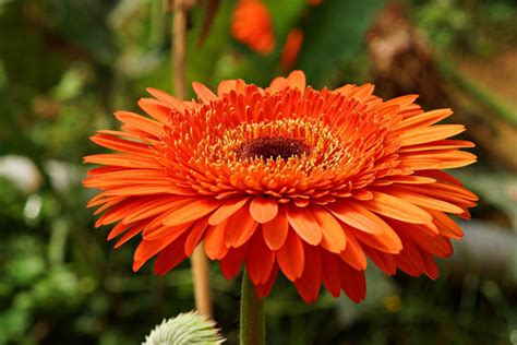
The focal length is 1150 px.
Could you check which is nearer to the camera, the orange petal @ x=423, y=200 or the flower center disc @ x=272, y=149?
The orange petal.
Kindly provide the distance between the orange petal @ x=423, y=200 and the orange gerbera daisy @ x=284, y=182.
0.036m.
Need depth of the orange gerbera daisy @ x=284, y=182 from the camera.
0.294m.
